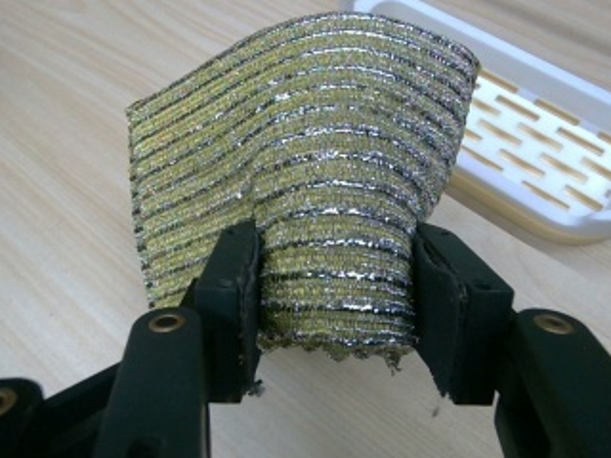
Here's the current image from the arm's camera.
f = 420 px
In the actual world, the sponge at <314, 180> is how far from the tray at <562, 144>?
about 0.16 metres
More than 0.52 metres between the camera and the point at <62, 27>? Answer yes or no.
no
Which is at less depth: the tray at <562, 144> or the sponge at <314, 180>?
the sponge
